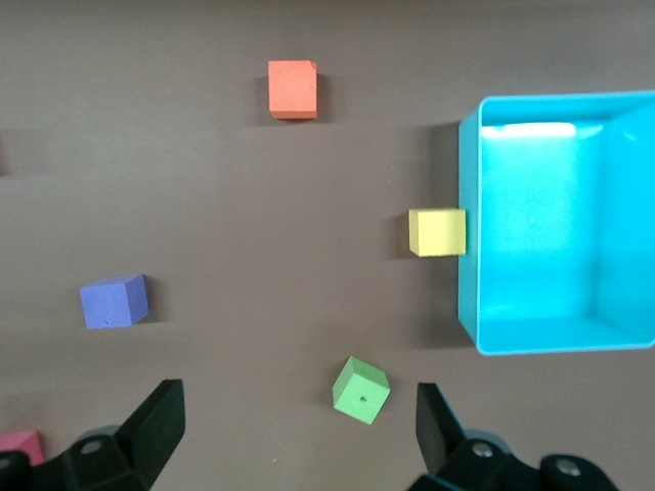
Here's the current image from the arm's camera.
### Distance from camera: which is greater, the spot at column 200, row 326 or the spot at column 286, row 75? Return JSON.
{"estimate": "spot at column 200, row 326"}

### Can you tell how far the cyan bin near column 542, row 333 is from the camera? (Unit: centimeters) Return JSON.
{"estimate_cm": 55.3}

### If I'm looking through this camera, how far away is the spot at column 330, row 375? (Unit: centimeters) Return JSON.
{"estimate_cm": 61.8}

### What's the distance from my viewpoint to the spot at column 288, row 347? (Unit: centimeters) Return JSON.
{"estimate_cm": 61.0}

